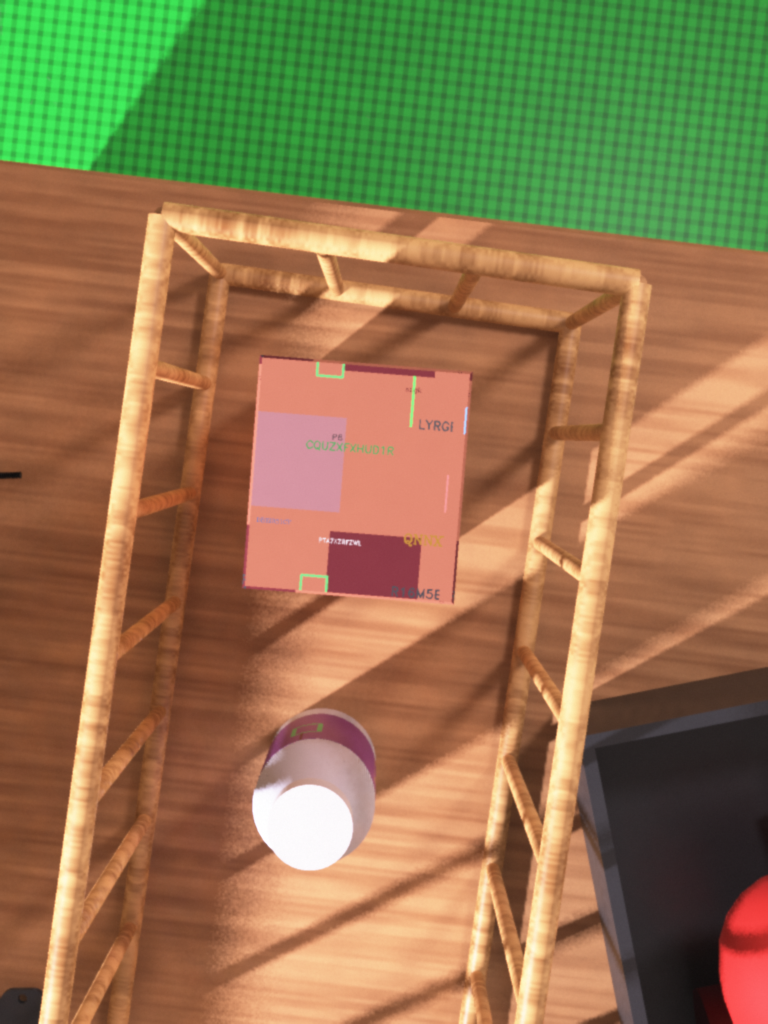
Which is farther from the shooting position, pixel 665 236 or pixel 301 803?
pixel 665 236

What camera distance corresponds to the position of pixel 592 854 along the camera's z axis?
736 millimetres

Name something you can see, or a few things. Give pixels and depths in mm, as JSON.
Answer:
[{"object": "bottle", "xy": [316, 789], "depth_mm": 635}]

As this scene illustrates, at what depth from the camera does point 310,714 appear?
74.9 cm

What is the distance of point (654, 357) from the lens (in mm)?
757

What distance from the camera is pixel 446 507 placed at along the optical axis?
0.535 meters

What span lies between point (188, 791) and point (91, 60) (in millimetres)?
980

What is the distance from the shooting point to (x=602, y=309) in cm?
63.2

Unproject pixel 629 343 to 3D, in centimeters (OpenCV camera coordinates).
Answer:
(7.4, -5.1, 55.2)

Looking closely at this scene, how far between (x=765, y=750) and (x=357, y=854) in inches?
6.93

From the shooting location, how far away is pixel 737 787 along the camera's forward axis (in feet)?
2.498

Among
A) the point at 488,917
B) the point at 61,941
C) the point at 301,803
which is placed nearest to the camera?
the point at 61,941

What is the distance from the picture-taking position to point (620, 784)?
29.98 inches

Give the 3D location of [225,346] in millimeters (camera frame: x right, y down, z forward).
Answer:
(-66, -69, 757)

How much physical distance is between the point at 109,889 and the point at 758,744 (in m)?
0.282

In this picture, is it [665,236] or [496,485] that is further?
[665,236]

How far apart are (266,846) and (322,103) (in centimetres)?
95.8

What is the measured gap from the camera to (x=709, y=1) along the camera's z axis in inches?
62.28
